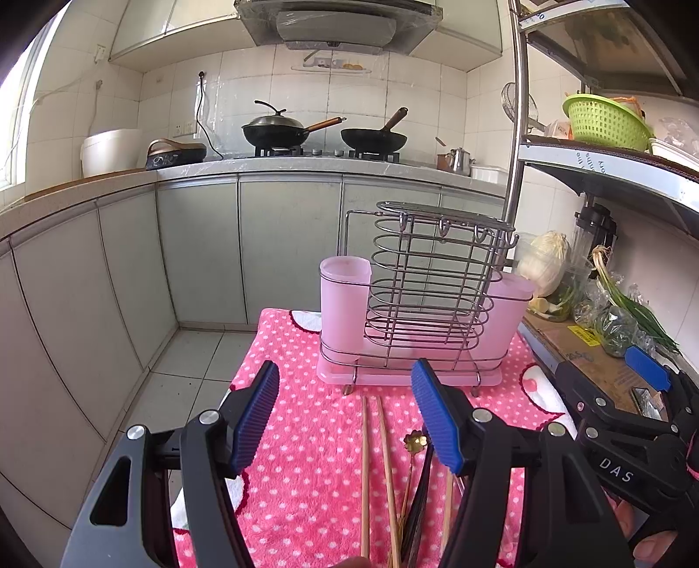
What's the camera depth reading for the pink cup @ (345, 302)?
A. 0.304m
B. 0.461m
A.
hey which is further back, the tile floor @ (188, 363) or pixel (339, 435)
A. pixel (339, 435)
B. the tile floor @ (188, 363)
B.
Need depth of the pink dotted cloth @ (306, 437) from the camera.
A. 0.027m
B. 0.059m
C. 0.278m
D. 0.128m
C.
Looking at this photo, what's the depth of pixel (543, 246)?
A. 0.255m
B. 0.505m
B.
